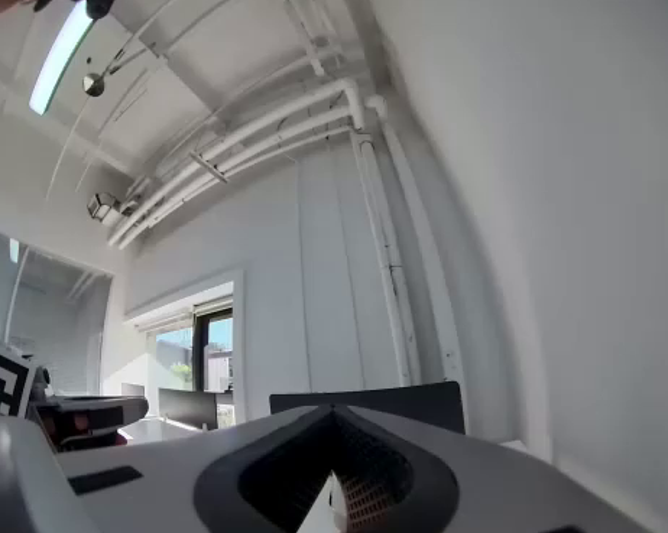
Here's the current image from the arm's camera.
Q1. What's the z-distance of the surface at (499,442) from the camera, in m?
A1. It's about 0.64 metres away.

Q2. What distance is there between the surface at (208,155) and the surface at (499,442), in m?
A2. Straight line: 2.64 metres.

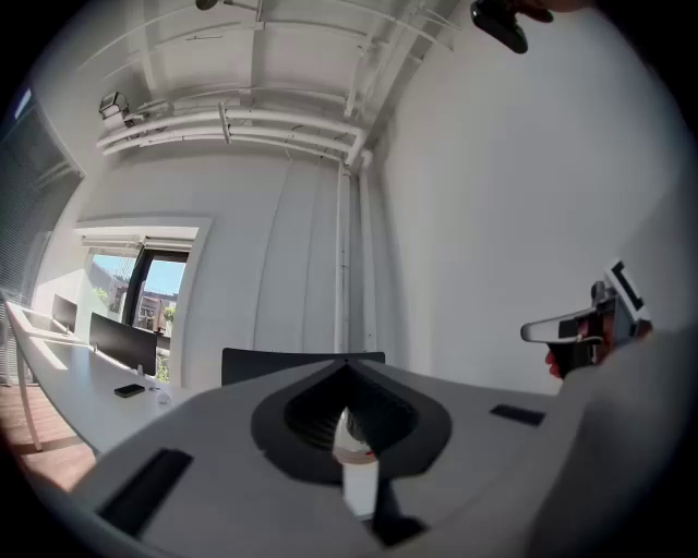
Q3. What's the z-distance of the surface at (280,269) from the camera, in m?
A3. It's about 1.08 metres away.

Q4. What distance is there between the surface at (357,313) and the surface at (215,235), in m?
A4. Straight line: 1.19 metres.

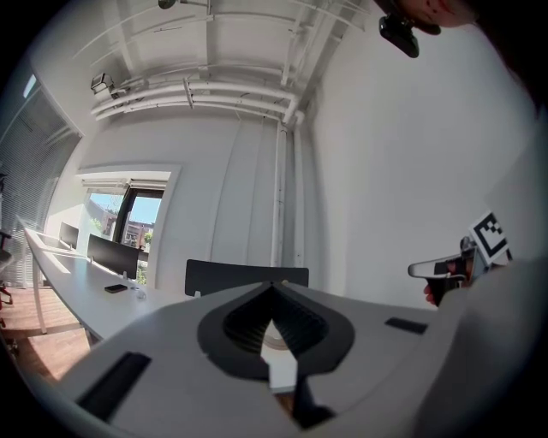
Q5. What's the z-distance of the surface at (244,240) from the camera, in m?
A5. It's about 1.07 metres away.

Q6. What distance is there between the surface at (271,202) and the surface at (196,179), in m?
A6. Straight line: 0.78 metres.

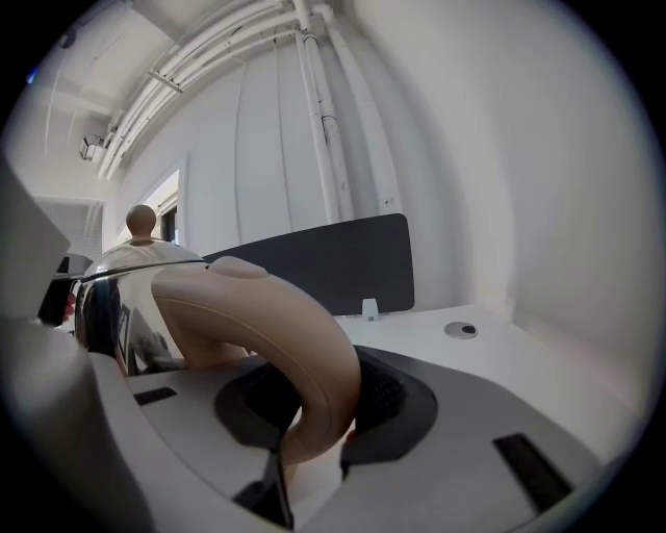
Q7. What's the z-distance of the surface at (336,284) from the camera, in m?
A7. It's about 0.40 metres away.

Q8. What distance is there between the surface at (433,360) and the surface at (322,298), in m?
A8. Straight line: 0.29 metres.

